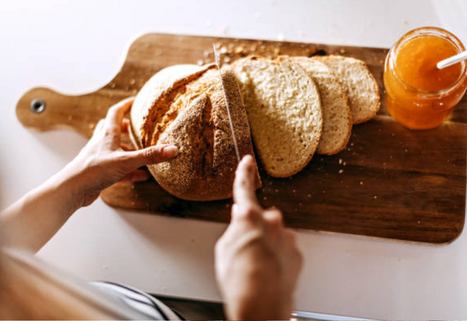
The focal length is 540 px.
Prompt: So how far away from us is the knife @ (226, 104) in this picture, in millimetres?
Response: About 629 mm from the camera.

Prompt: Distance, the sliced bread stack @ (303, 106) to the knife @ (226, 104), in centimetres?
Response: roughly 10.8 cm

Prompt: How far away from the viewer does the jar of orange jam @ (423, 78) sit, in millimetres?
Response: About 649 mm from the camera.

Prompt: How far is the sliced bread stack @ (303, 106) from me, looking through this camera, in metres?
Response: I'd say 0.679 m.

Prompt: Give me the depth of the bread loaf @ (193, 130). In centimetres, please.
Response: The camera is 63.2 cm from the bread loaf @ (193, 130).

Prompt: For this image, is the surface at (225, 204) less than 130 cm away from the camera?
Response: yes

